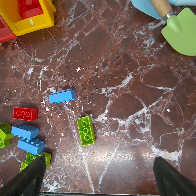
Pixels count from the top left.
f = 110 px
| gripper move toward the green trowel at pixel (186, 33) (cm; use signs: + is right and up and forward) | +20.1, +9.7, +21.8 |
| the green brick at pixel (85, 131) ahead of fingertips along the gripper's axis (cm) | 15.3 |
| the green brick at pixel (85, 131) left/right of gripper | left |
